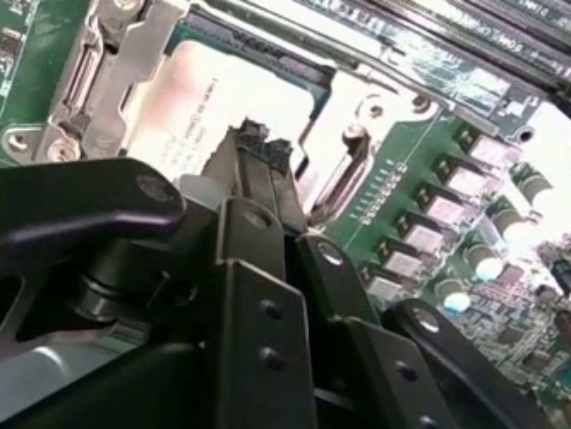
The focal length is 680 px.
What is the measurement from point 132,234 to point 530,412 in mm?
68

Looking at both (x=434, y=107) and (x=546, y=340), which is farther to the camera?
(x=546, y=340)

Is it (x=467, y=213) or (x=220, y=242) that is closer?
(x=220, y=242)

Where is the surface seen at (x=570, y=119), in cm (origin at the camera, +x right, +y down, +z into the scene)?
(7.0, -2.4, 17.8)

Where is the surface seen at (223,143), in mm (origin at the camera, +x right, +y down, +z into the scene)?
(-15, -17, 161)

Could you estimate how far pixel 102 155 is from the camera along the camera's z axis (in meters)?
0.177

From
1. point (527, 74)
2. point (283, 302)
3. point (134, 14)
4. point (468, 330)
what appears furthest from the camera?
point (468, 330)

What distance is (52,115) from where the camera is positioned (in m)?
0.171

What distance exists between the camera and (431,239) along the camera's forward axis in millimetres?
203

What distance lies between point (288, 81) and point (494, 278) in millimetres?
97

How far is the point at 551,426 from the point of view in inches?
4.31

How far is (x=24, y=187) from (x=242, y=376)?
4.2 cm

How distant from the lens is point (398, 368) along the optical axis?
9.7 centimetres

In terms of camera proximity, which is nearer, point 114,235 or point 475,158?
point 114,235

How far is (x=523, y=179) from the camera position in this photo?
0.664 ft

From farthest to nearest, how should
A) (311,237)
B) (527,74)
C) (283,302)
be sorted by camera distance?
1. (527,74)
2. (311,237)
3. (283,302)

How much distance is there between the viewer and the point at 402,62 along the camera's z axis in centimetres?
17.8

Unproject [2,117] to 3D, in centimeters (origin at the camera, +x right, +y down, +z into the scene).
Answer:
(-7.7, -2.6, 17.6)

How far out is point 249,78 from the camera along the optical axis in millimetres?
168

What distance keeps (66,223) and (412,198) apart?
129 millimetres

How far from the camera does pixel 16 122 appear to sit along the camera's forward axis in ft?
0.580

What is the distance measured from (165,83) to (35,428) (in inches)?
4.55
